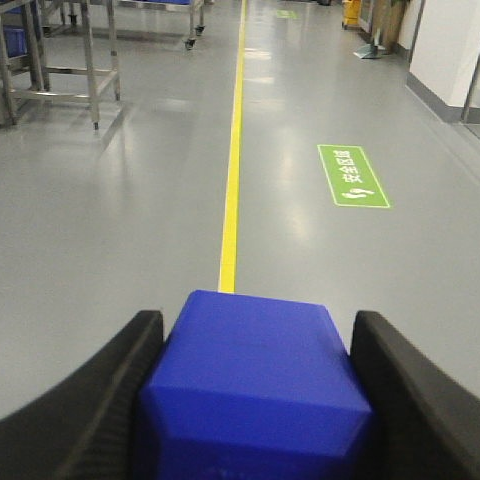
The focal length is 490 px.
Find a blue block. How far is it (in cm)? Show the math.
Pixel: (251, 397)
Edge pixels: (144, 385), (358, 385)
Size in the image = 358 - 144 = 214 px
True size ≈ 4.6 cm
Distance = focal length * true size / size in the image = 490 * 4.6 / 214 = 10.5 cm
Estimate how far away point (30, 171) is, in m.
2.38
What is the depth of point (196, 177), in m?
2.45
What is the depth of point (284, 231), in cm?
207.2
